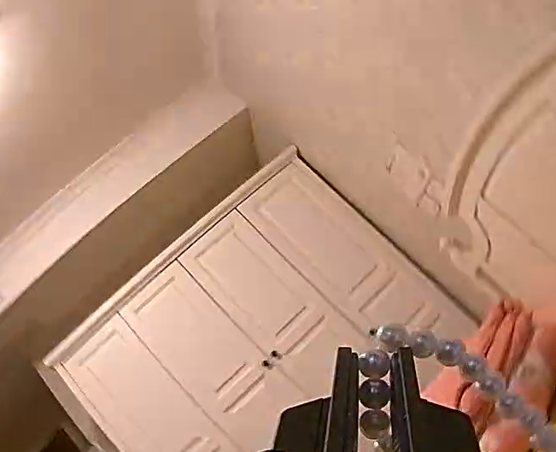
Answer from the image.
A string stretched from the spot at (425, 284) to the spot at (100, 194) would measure 1.78 m.
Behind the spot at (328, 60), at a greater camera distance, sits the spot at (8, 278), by 0.43 m.
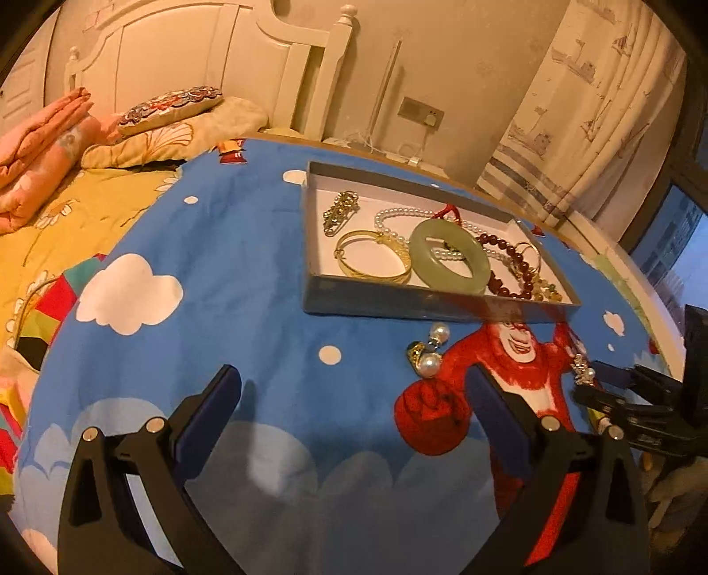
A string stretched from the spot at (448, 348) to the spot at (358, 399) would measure 0.08 m.
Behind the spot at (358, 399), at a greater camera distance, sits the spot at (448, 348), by 0.04 m.
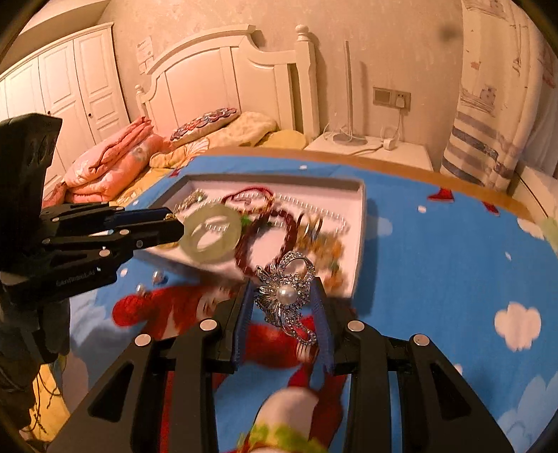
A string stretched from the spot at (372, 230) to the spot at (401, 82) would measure 0.89 m.
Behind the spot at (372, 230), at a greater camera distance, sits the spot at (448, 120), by 0.43 m.
